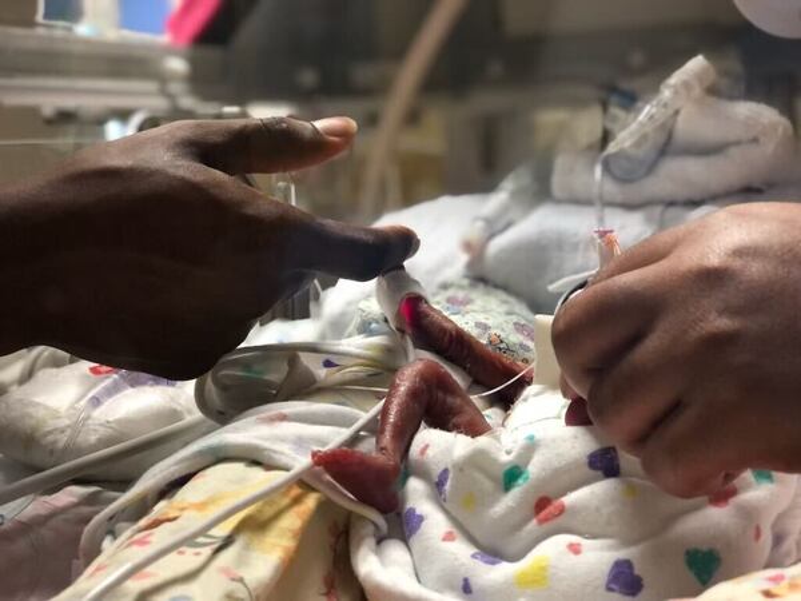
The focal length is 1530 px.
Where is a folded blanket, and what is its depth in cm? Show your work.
Position in the image: (696, 158)
Opposite edges: (552, 190), (792, 136)
Apparent size = sqrt((792 - 552)^2 + (190 - 136)^2) = 246 px
Real size ≈ 20.0 cm
Depth = focal length * real size / apparent size = 1530 * 20.0 / 246 = 124.4 cm
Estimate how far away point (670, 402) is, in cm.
72.5
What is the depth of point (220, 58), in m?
1.547
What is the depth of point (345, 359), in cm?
98.0
